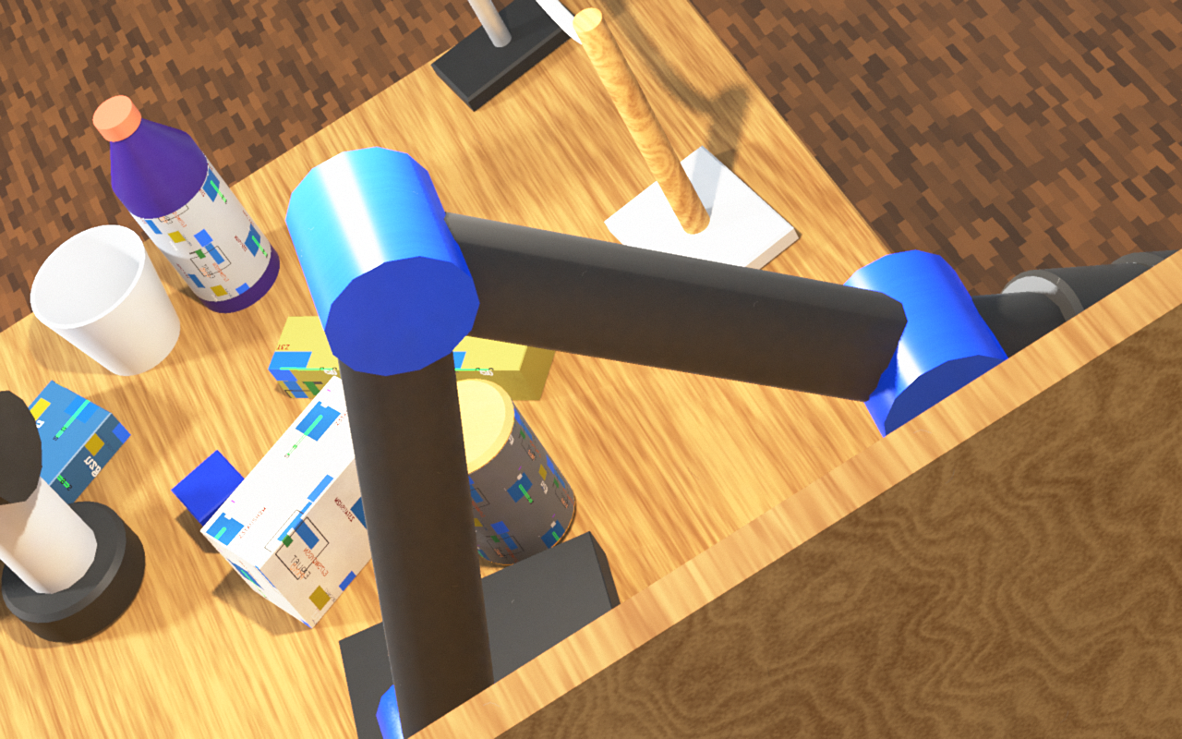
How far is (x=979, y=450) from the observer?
2.934 ft

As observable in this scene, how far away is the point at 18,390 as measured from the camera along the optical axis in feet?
6.26

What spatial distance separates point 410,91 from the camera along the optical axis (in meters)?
1.94

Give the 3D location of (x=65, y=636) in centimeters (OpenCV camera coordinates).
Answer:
(-35.5, 18.0, 172.9)

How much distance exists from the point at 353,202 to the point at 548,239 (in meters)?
0.09

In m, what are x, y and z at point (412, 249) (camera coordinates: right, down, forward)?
(-0.074, -0.049, 1.055)

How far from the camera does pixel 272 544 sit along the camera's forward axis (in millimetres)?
1619

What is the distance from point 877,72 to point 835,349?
1.65 meters

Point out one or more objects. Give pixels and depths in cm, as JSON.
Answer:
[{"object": "can", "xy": [510, 478], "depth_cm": 157.3}, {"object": "bottle", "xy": [186, 209], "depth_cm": 178.8}]

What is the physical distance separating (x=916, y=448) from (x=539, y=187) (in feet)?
3.15

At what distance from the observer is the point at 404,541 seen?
3.915ft

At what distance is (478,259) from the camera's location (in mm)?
1088

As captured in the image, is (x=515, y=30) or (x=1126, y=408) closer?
(x=1126, y=408)

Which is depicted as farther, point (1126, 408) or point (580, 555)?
point (580, 555)

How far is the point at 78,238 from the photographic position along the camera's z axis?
73.27 inches

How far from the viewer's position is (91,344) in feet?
6.00

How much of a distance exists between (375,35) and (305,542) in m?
1.55

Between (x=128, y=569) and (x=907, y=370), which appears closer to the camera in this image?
(x=907, y=370)
